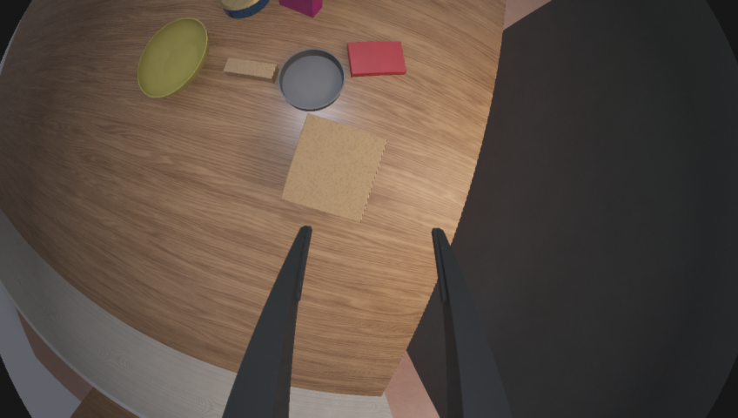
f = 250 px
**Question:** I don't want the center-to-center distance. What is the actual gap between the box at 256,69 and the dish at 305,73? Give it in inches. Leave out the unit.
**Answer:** 0.3

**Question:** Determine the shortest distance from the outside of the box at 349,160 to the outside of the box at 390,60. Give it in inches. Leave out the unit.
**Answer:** 3.6

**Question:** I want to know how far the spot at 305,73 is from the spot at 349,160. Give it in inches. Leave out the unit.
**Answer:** 6.9

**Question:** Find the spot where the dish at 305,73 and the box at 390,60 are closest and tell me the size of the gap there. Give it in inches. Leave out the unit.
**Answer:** 0.4

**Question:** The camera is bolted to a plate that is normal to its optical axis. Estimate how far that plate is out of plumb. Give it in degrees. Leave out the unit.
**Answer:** 76

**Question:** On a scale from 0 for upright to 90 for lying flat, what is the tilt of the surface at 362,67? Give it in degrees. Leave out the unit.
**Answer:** 90

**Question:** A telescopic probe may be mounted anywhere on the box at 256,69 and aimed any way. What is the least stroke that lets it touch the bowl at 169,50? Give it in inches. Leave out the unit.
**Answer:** 1.4

